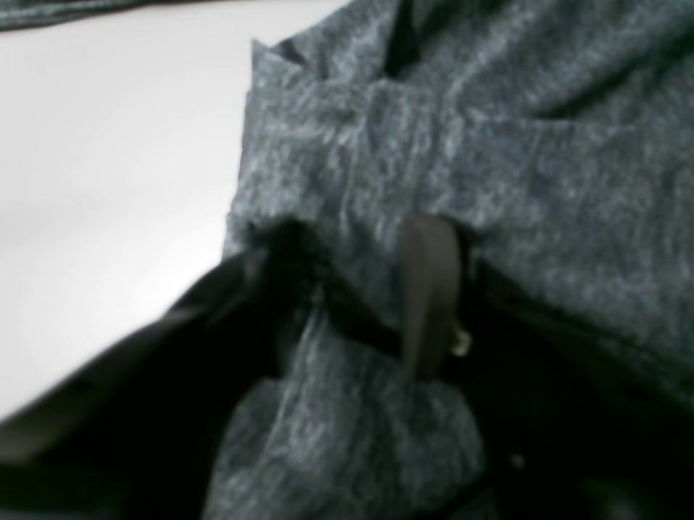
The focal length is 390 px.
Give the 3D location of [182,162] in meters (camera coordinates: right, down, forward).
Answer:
(-0.061, -0.036, 0.148)

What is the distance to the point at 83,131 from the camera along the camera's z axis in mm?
163

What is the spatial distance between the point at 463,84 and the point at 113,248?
0.437 feet

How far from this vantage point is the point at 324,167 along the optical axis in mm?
117

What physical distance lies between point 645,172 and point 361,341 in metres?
0.091

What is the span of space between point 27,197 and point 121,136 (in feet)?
0.152

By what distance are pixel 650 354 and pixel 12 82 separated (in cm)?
26.6

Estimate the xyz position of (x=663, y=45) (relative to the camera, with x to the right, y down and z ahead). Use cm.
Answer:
(9.4, -6.4, 11.3)

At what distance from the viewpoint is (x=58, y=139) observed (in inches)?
6.49

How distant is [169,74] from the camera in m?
0.160

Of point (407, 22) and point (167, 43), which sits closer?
point (407, 22)

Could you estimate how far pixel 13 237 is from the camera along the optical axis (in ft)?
0.516

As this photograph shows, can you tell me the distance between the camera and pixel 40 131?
0.168 m

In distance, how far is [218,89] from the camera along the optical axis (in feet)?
0.502

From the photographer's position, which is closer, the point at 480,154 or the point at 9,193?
the point at 480,154

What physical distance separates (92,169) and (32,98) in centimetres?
5.4

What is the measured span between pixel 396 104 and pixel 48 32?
6.89 inches

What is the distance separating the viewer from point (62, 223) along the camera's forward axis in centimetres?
15.4

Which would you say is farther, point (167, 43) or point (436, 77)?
point (167, 43)

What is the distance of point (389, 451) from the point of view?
10.5 centimetres

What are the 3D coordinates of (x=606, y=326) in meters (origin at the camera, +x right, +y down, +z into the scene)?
(0.069, 0.018, 0.101)
